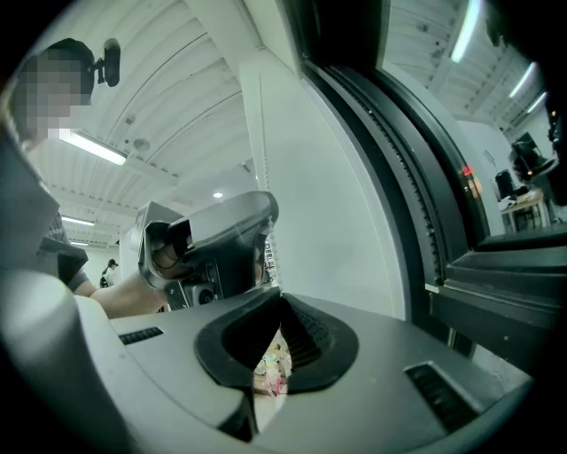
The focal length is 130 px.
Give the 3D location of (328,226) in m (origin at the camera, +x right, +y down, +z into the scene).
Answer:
(0.092, 0.001, 0.250)

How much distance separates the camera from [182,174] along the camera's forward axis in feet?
6.001

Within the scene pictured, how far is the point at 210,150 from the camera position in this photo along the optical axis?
1.604 meters

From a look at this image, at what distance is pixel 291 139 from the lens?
12.06 inches

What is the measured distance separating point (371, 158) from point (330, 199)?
0.126 metres

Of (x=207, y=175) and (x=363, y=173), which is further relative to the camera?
(x=207, y=175)

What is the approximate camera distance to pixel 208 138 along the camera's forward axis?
141.3 centimetres

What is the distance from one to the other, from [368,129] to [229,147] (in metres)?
1.924

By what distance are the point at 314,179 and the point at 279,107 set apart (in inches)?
11.33

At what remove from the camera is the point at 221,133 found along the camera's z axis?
1401 millimetres

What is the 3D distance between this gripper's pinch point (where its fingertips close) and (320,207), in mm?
198

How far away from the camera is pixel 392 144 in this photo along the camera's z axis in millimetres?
182

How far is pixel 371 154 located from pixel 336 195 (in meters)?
0.117

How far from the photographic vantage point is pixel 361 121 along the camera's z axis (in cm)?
22.7

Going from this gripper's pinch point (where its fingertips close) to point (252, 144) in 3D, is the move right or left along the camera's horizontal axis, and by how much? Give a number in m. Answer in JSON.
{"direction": "left", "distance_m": 0.068}

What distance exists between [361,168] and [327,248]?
18.0 centimetres

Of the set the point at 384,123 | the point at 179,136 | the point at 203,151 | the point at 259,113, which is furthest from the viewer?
the point at 203,151

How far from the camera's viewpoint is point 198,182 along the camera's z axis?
6.201 ft

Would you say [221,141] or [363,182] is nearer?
[363,182]

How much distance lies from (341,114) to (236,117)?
5.042 ft

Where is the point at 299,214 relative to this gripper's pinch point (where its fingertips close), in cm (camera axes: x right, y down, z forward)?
(4.5, -7.8, 16.5)

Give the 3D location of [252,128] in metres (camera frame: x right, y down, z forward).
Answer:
(-0.081, -0.289, 0.339)

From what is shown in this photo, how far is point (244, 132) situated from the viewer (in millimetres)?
1484

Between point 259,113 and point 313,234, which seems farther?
point 259,113

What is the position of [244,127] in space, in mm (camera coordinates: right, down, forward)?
(-450, -1222, 1404)

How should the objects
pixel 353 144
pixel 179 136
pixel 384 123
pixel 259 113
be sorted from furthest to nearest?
1. pixel 179 136
2. pixel 259 113
3. pixel 353 144
4. pixel 384 123
